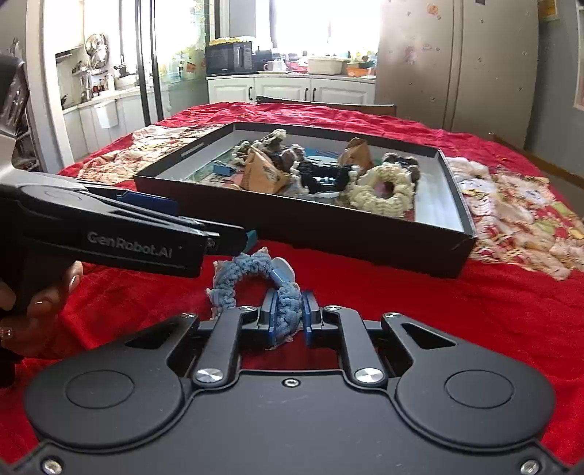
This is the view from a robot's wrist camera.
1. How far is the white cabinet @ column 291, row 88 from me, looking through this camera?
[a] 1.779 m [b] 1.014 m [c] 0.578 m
[a] 1.779 m
